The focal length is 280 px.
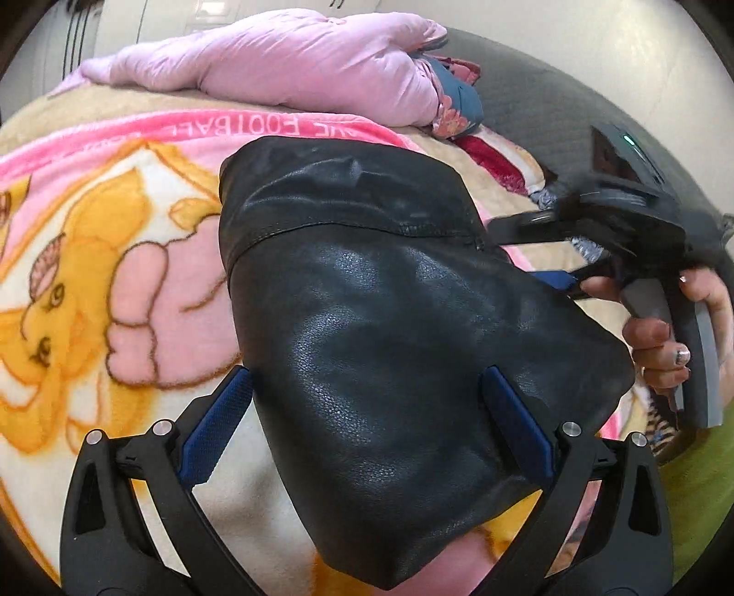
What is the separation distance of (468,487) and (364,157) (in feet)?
0.642

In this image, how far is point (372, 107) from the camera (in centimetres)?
63.8

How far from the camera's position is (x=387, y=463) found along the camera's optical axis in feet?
0.281

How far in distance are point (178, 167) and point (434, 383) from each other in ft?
1.230

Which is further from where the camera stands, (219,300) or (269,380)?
(219,300)

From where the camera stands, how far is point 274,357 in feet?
0.356

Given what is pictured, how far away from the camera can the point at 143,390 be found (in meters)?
0.130

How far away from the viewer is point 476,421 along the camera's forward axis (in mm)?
101

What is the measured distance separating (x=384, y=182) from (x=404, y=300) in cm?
8.5

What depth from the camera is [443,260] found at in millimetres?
146

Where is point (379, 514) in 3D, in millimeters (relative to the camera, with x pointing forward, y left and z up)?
(75, -4, -76)

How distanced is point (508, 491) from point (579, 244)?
0.938 meters

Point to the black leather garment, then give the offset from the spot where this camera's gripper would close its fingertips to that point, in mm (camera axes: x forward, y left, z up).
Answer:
[389, 348], offset (-16, -9, 12)

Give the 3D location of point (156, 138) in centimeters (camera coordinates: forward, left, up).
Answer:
(29.3, 32.1, 23.5)

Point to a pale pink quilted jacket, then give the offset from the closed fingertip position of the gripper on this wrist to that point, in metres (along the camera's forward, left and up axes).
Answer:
[293, 64], offset (0.340, 0.167, 0.551)

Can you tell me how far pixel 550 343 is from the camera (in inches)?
5.22

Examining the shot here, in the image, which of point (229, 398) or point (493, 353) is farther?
point (493, 353)

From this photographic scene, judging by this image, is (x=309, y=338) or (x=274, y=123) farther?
(x=274, y=123)

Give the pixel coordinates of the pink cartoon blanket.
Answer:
(114, 284)

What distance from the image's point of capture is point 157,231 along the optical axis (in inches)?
8.26
